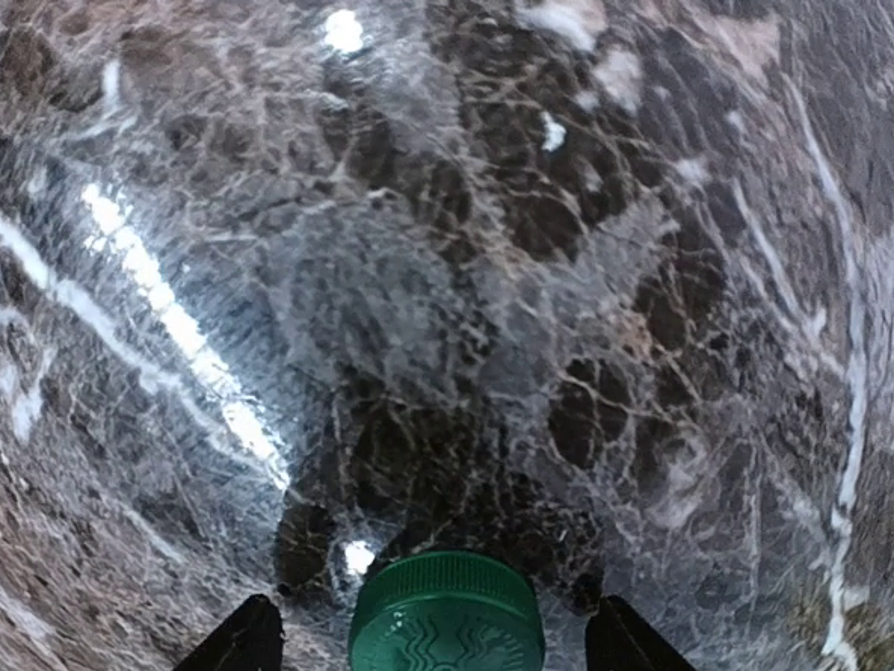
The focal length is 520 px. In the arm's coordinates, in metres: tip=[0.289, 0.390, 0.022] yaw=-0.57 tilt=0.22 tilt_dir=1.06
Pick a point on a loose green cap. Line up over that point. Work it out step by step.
Loose green cap: pixel (446, 635)
Going straight down, the gripper lands at: (436, 626)
Gap right in the image ~ 0.001 m
Gap up in the image ~ 0.003 m
Image right, in the arm's axes = (cos(yaw), sin(yaw)) = (cos(-0.57), sin(-0.57)) = (0.842, -0.540)
Image up, in the arm's axes = (-sin(yaw), cos(yaw)) = (0.540, 0.842)
Move = gap right * image right + gap up * image up = 0.001 * (0.842, -0.540) + 0.003 * (0.540, 0.842) = (0.002, 0.002) m
Goal = tip + move = (0.289, 0.390) + (0.002, 0.002) = (0.291, 0.392) m
Length of the move = sqrt(0.002**2 + 0.002**2) = 0.003 m
Lined up already (within 0.02 m)? 0.003 < 0.02, so yes
